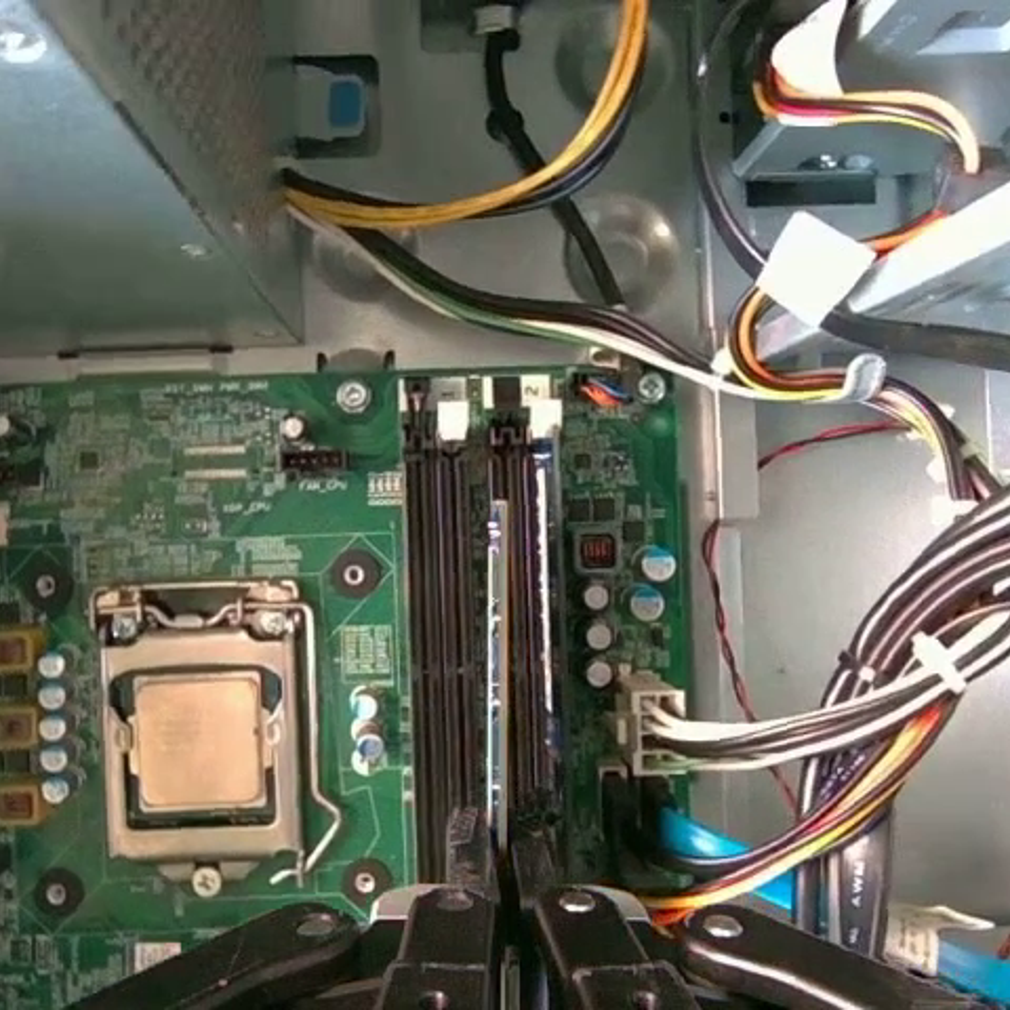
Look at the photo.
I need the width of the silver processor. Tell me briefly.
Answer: I'd say 32 mm.
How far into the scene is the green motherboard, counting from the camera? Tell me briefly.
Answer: Looks like 206 mm.
